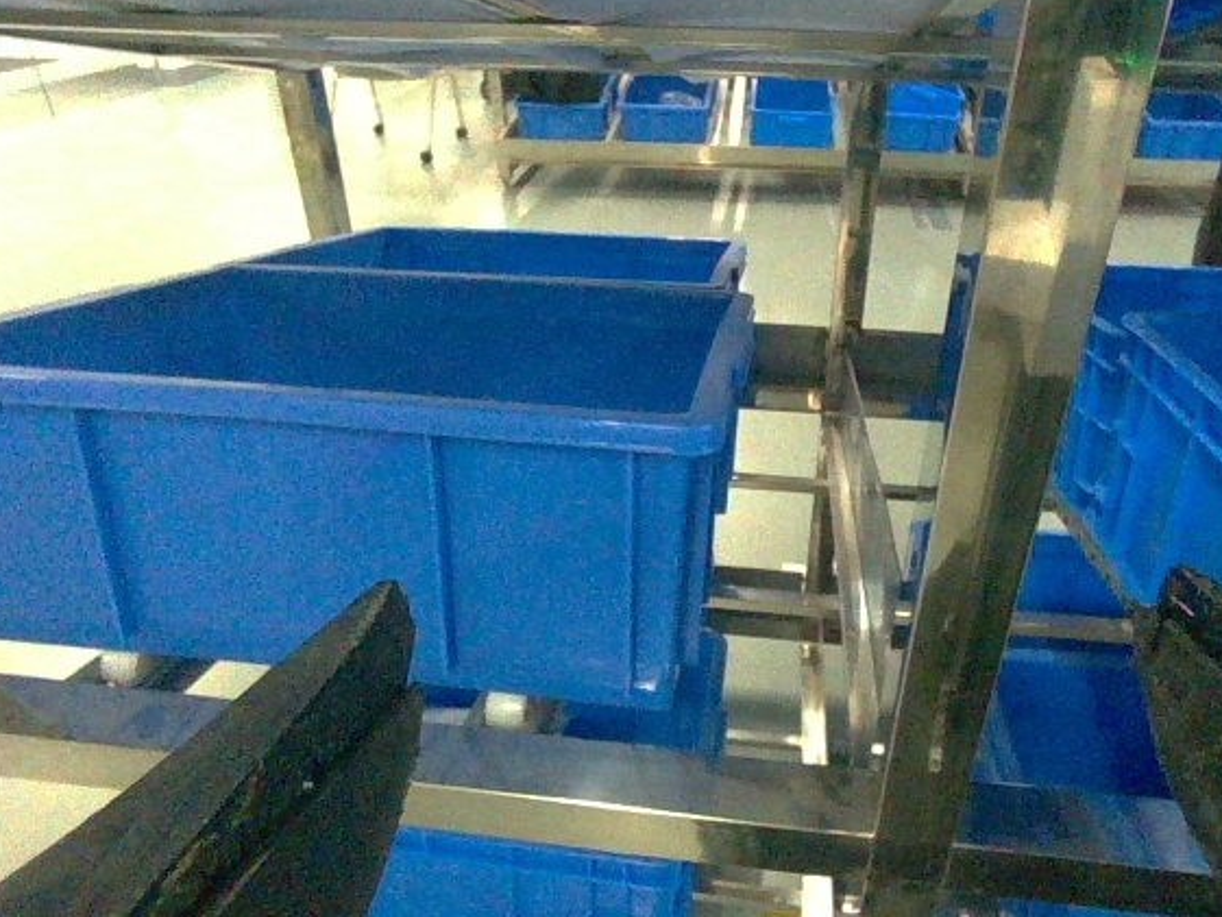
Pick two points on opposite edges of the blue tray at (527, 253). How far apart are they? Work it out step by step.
True size ≈ 47.5 cm
Edges: (313, 243), (744, 265)
Apparent size = √((744 − 313)² + (265 − 243)²) = 432 px
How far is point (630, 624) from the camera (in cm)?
45.3
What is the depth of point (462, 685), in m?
0.487
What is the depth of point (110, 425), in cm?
45.4
